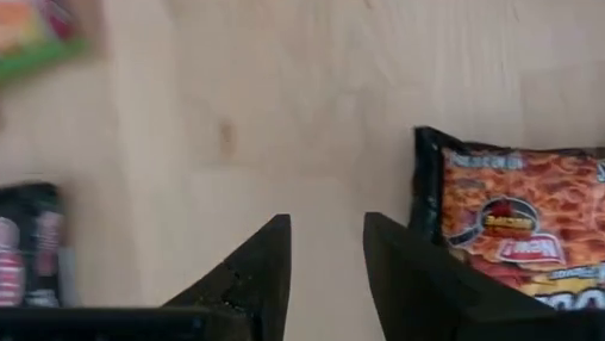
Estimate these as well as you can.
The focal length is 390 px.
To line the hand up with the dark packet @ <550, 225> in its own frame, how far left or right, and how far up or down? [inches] right by 4.0 / down by 1.1
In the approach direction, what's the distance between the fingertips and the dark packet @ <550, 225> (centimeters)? 5.0
